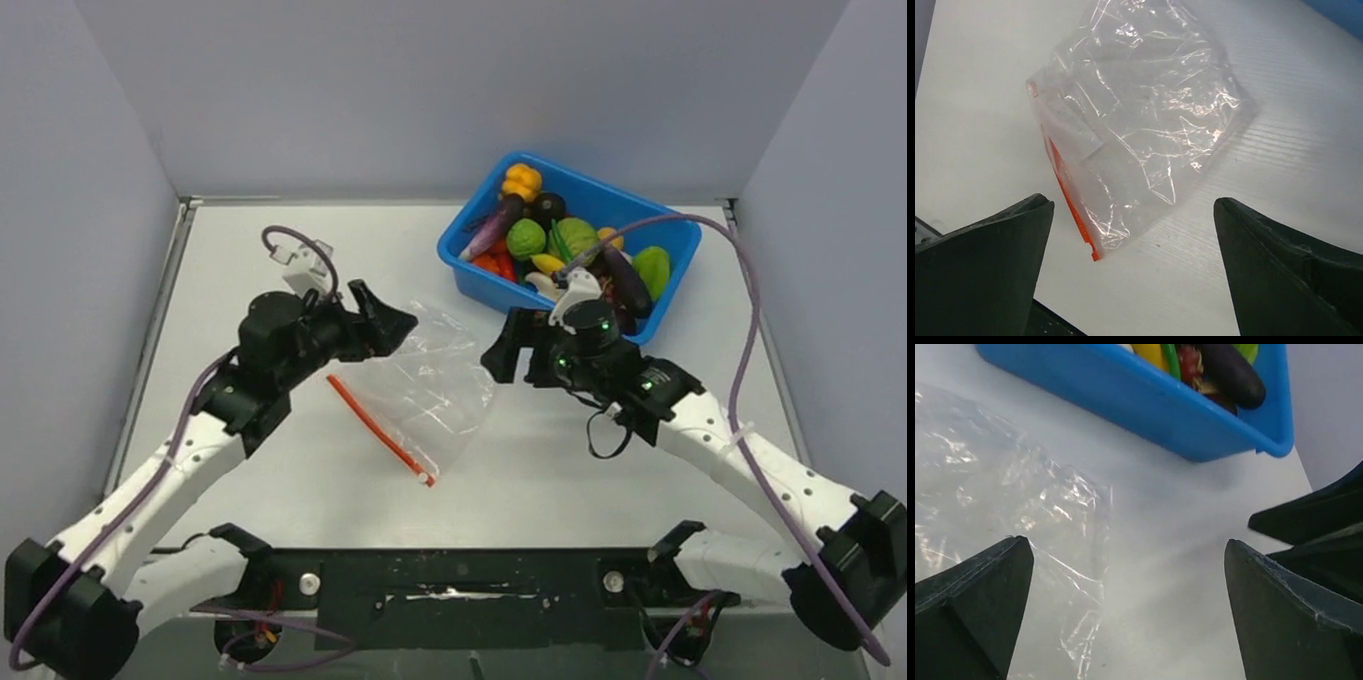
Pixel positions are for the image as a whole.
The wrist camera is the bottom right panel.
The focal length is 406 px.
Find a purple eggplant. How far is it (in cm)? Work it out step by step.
Pixel: (1223, 353)
Edge pixels: (1203, 366), (1231, 345)
Size in pixels = √((1231 − 1203)² + (366 − 345)²) = 35 px
Physical size ≈ 4.3 cm
Distance from the camera = focal length × physical size / size in pixels = 406 × 4.3 / 35 = 49.9 cm
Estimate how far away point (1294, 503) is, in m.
0.33
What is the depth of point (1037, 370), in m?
0.40
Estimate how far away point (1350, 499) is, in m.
0.31
